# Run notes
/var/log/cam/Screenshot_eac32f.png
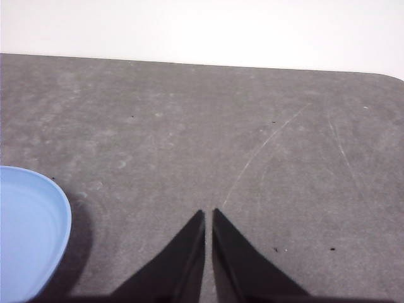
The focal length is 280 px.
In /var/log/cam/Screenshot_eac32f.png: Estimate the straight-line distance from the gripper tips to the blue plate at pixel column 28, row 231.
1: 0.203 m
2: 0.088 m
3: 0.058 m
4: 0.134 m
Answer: 1
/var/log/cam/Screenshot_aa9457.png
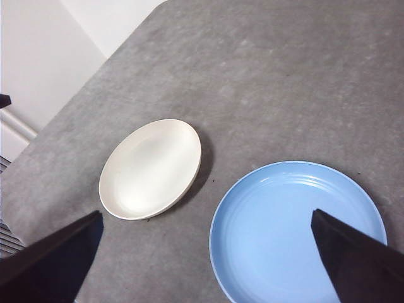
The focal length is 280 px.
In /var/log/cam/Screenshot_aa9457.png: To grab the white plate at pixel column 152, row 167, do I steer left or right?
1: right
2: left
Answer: 2
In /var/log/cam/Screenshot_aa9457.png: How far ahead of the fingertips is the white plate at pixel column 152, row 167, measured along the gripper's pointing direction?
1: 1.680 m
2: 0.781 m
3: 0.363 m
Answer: 3
